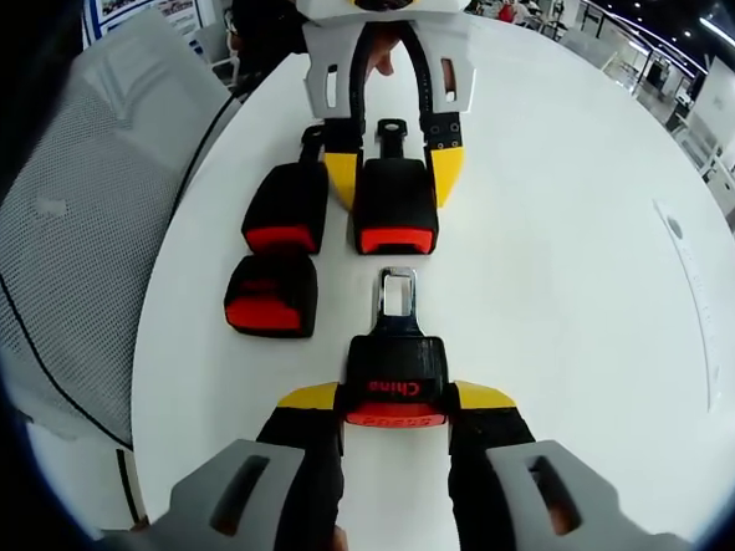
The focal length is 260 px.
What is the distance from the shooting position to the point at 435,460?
11.5cm

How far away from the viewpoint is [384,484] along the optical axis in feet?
0.362

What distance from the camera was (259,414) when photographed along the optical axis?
13.1 cm

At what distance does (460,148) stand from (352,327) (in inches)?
5.25

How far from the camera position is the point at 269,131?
10.35 inches

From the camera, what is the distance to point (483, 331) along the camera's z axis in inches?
5.82

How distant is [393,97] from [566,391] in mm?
361

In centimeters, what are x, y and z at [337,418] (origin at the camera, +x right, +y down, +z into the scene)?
(-1.1, 5.1, 8.5)

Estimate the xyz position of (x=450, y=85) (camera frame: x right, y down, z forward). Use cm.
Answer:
(4.9, -11.8, 12.6)

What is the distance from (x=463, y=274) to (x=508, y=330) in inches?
1.87

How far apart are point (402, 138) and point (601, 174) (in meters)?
0.269

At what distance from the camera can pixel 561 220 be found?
186mm

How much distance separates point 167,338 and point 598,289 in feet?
1.118

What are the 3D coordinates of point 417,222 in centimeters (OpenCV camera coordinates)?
(2.9, -3.2, 15.2)

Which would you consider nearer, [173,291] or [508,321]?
[508,321]

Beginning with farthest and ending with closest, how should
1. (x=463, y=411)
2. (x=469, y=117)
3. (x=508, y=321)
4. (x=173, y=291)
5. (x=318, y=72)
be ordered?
(x=469, y=117) → (x=173, y=291) → (x=508, y=321) → (x=318, y=72) → (x=463, y=411)

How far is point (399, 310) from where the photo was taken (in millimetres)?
151

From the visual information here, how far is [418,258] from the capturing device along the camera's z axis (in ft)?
0.567

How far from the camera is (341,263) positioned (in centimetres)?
17.4

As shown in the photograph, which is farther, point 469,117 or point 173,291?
point 469,117

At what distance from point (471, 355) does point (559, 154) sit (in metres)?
0.273

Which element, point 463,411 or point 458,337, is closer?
point 463,411

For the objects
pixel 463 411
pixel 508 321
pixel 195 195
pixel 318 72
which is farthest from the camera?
pixel 195 195
